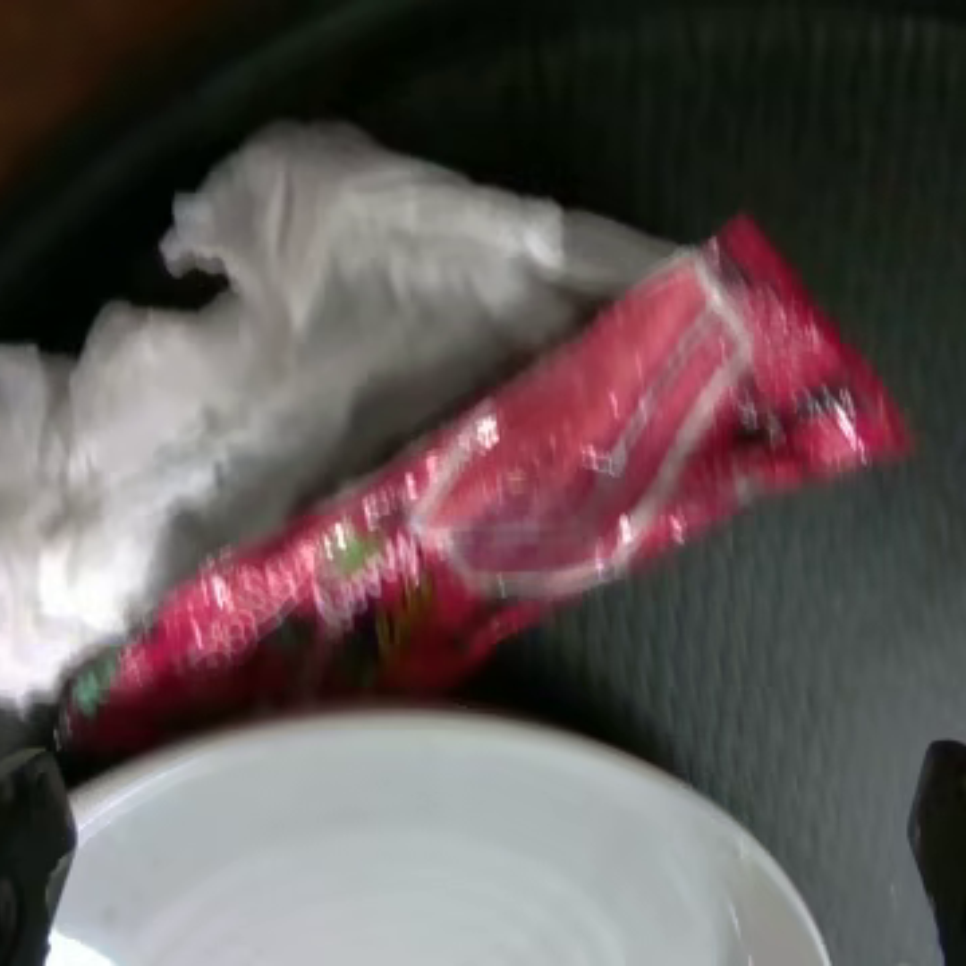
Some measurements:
Q: Which side of the image centre is crowded by the red wrapper, right or left?
A: right
Q: If the image were mistakenly rotated 180 degrees, which side of centre would the red wrapper land on, left or right?
A: left
